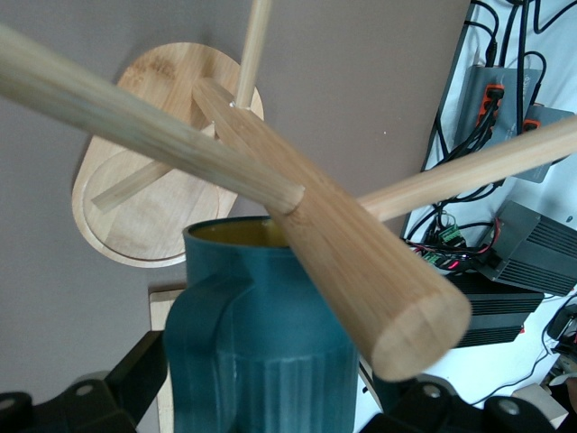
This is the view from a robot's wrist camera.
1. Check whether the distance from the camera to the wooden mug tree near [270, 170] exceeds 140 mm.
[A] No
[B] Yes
A
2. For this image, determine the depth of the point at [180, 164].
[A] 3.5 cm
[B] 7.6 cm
B
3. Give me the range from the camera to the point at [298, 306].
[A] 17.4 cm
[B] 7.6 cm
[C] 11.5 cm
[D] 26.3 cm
C
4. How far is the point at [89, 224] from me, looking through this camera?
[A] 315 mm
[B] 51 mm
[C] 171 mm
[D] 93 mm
A
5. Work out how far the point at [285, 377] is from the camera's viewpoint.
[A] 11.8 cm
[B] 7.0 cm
A
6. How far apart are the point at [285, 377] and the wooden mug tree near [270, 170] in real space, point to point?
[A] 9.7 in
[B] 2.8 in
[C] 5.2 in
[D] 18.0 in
B
